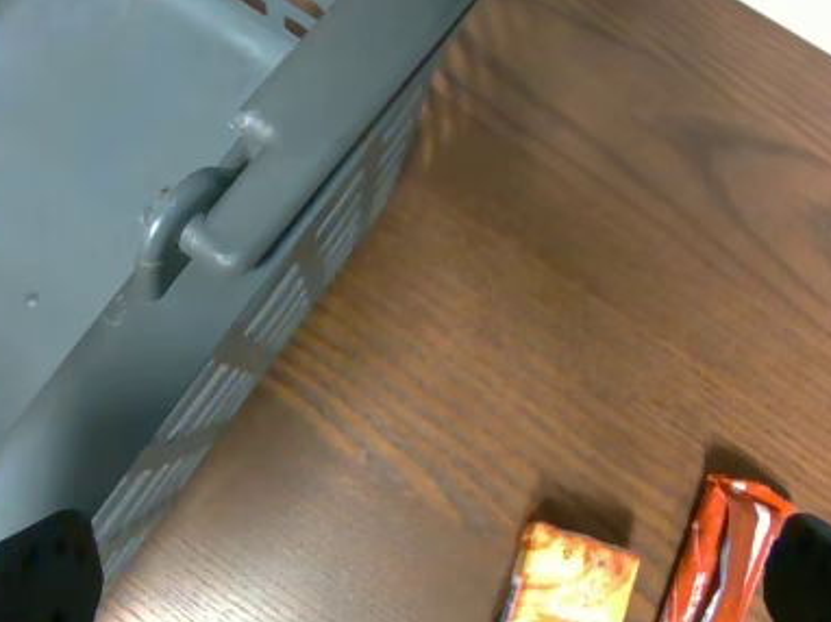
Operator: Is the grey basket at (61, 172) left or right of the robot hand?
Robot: left
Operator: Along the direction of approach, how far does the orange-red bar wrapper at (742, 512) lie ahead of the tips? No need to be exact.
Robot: ~20cm
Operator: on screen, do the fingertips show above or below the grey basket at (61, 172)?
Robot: below
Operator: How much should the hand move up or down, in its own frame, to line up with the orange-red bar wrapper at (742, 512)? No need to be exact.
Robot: down 18cm
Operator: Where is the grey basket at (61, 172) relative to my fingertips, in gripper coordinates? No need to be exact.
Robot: left 20cm; down 3cm; forward 30cm
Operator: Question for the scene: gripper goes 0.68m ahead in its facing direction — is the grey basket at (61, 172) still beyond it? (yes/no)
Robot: no
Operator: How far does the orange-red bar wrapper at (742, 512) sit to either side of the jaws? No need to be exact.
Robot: right 16cm
